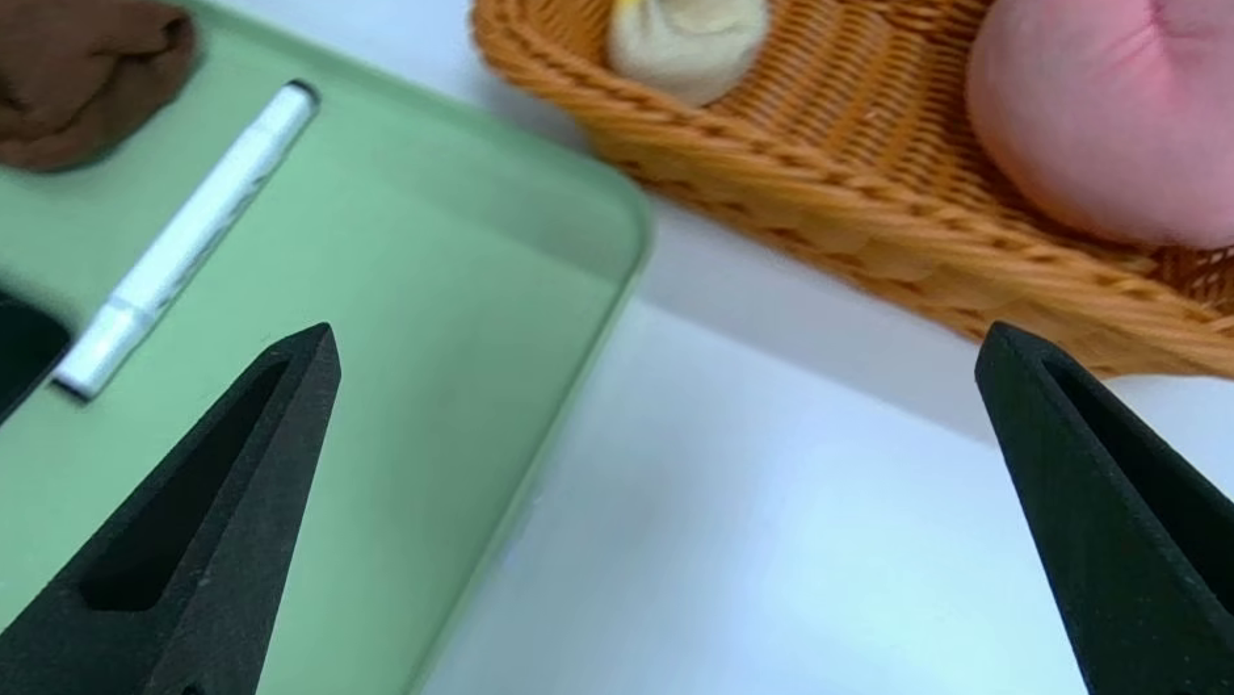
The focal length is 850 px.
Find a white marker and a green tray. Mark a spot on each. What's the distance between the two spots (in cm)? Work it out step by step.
White marker: pixel (244, 167), depth ≈ 32.6 cm
Green tray: pixel (444, 235), depth ≈ 33.5 cm
Gap across the image ≈ 8.0 cm
Depth gap = 33.5 − 32.6 = 0.9 cm
Straight-line distance = √(gap across the image² + depth gap²) = √(8.0² + 0.9²) = 8.1 cm
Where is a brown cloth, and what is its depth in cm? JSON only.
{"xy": [5, 45], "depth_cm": 29.5}
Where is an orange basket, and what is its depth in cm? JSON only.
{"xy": [881, 222], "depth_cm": 24.6}
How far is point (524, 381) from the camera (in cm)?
31.3
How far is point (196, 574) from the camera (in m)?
0.08
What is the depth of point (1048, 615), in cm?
28.9
